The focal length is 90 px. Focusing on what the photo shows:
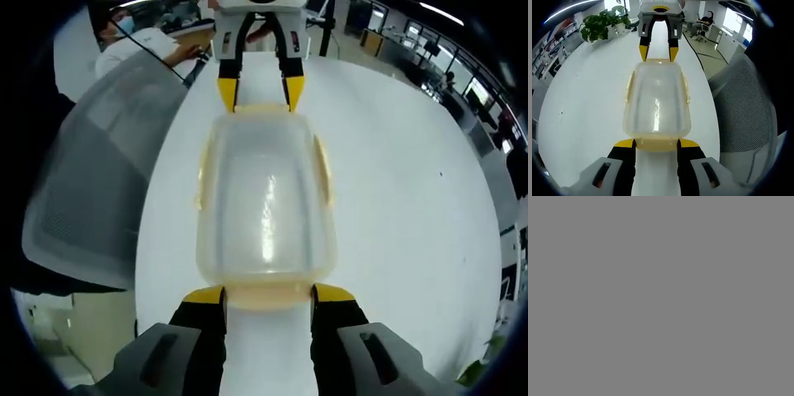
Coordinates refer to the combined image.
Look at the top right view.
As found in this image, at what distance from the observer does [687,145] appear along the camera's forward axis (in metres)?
0.09

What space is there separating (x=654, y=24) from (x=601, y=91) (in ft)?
2.72

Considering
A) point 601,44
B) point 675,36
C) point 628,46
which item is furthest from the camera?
point 601,44

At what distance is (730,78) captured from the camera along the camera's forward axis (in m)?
0.22

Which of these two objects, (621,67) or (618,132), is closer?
(618,132)

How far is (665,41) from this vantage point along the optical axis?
410 millimetres

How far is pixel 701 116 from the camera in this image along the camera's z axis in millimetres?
214

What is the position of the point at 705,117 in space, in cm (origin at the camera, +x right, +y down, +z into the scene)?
(12.3, 5.0, 21.3)

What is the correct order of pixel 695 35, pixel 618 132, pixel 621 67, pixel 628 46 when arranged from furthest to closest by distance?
pixel 695 35 → pixel 628 46 → pixel 621 67 → pixel 618 132

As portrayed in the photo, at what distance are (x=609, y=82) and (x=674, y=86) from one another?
0.706 feet

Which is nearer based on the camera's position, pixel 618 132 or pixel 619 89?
pixel 618 132

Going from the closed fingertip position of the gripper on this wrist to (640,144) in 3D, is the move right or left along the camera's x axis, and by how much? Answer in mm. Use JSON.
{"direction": "left", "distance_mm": 25}

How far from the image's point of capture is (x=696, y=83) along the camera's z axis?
0.27 meters

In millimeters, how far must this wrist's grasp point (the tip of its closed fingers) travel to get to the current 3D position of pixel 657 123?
56

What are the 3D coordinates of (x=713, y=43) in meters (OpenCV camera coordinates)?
(1.984, -2.040, 2.276)

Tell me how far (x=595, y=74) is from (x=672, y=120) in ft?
1.11

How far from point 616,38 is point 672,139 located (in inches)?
27.65

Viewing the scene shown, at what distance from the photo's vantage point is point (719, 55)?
1885 millimetres

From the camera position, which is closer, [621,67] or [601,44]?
[621,67]

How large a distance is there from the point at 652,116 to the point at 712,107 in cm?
18.3

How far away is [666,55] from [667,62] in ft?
0.52

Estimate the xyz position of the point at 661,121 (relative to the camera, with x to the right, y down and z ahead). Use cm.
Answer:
(0.2, 5.0, 18.2)

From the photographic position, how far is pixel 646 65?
217mm

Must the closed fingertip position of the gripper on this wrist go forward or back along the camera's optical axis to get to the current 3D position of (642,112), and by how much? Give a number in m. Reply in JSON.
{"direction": "forward", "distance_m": 0.067}

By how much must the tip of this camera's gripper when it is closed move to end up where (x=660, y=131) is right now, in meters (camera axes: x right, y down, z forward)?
(0.002, 0.017, 0.048)

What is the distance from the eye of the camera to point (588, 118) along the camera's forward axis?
192mm

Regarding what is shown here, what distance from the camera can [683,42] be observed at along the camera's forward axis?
1.380 ft
